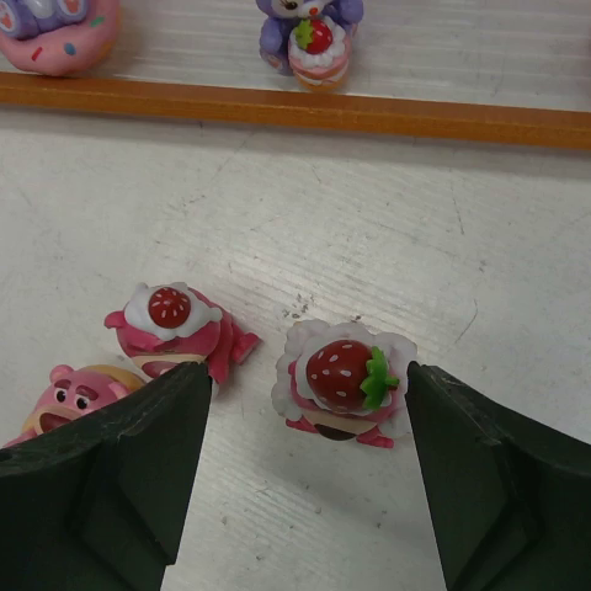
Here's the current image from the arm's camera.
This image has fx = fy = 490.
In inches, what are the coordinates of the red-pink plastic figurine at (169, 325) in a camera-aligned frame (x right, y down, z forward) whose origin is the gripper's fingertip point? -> (-1.6, -0.3, 0.2)
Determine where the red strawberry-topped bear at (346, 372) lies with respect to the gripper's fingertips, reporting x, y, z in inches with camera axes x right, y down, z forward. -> (0.5, 0.1, -0.6)
